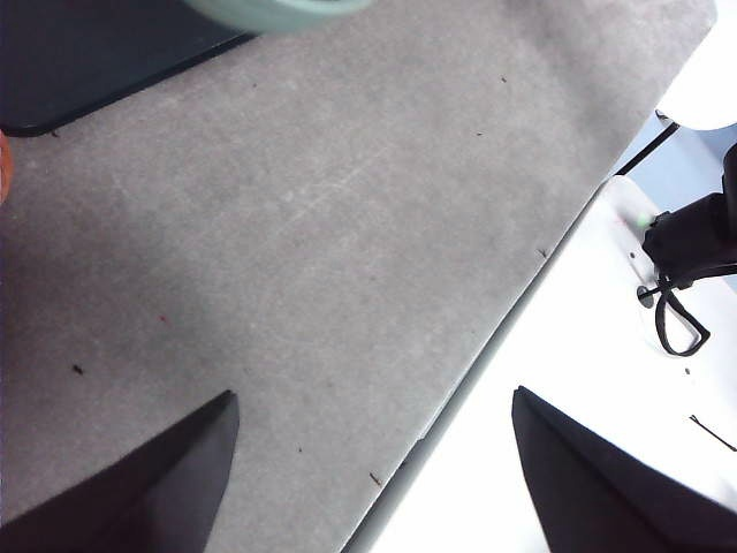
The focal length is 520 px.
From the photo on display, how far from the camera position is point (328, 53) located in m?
0.371

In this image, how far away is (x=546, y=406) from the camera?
10.8cm

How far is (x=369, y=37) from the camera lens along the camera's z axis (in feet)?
1.296

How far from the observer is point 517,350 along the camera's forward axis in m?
0.363

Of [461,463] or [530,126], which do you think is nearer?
[461,463]

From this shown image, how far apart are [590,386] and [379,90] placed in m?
0.265

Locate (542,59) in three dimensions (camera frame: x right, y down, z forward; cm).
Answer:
(15.5, -20.3, 49.1)

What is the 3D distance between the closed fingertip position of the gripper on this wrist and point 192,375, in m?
0.167

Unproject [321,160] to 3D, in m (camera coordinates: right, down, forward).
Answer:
(-0.036, -0.075, 0.339)

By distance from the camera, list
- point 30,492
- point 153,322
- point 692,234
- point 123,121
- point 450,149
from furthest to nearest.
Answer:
point 692,234, point 450,149, point 123,121, point 153,322, point 30,492

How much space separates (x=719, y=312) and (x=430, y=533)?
0.366 metres

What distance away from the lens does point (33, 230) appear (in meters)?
0.249

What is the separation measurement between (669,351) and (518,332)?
160 mm

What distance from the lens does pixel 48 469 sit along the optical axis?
0.730ft

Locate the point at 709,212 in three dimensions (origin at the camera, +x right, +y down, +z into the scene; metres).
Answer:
(0.268, -0.052, 0.423)

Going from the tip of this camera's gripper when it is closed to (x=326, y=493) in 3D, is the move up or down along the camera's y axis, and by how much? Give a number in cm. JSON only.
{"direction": "down", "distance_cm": 8.3}

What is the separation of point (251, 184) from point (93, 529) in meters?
0.257

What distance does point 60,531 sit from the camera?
2.75 inches

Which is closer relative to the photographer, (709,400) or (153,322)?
(153,322)

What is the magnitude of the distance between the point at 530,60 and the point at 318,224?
0.950ft

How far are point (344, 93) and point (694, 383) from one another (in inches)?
14.52

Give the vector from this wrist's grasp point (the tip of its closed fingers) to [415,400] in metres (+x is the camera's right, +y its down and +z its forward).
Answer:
(0.022, 0.044, 0.191)

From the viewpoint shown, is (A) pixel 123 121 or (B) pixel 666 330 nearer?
(A) pixel 123 121

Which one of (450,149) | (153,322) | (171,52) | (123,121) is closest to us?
(153,322)

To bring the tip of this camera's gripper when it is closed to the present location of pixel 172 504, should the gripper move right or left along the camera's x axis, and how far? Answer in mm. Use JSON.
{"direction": "left", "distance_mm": 36}

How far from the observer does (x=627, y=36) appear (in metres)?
0.581

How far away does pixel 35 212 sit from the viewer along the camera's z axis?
252 millimetres
